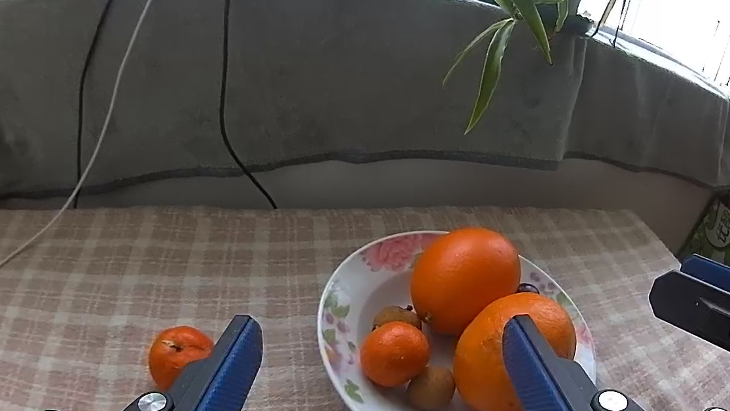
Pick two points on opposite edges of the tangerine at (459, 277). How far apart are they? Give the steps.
True size: about 7.3 cm
Edge pixels: (415, 311), (508, 240)
Size in the image = sqrt((508 - 415)^2 + (311 - 240)^2) = 117 px
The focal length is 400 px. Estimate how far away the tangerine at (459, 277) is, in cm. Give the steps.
Depth = focal length * true size / size in the image = 400 * 7.3 / 117 = 25.0 cm
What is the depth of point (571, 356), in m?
0.184
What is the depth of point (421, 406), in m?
0.204
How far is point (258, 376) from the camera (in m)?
0.216
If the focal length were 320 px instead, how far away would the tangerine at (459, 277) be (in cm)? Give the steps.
Depth = focal length * true size / size in the image = 320 * 7.3 / 117 = 20.0 cm
